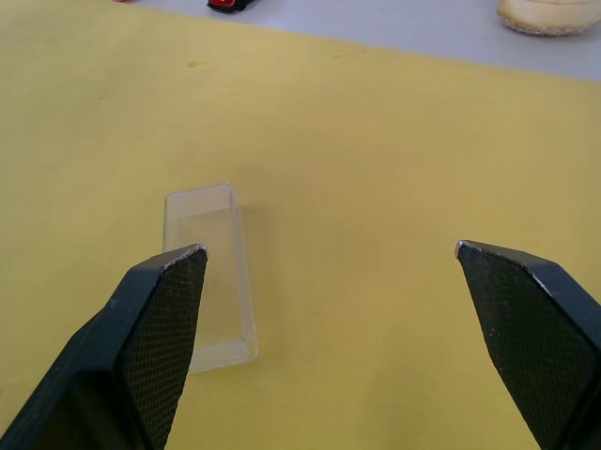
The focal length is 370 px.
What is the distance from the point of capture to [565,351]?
6.2cm

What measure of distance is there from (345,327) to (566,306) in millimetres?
92

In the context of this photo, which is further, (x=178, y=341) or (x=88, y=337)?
(x=178, y=341)

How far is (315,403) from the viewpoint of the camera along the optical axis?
0.403ft

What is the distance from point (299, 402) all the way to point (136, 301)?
3.16 inches

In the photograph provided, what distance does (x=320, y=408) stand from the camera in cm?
12.0

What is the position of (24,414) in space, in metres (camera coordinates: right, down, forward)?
(-0.040, 0.028, 0.052)

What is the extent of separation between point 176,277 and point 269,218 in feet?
0.375

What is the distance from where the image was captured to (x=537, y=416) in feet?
0.229

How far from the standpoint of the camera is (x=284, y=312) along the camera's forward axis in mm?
157

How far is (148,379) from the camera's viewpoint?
64 millimetres

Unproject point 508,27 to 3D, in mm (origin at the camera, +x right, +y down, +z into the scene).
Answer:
(186, -177, 329)

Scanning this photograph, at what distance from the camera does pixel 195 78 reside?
0.293 m

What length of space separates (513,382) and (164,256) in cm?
8.2

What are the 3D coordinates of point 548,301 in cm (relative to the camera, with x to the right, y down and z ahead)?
(4.4, 1.4, 6.5)

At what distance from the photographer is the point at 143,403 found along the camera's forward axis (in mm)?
62

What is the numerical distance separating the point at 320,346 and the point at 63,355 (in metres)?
0.100

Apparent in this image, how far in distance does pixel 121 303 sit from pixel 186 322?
23 mm

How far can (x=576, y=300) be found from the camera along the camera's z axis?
64 mm

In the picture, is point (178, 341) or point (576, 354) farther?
point (178, 341)
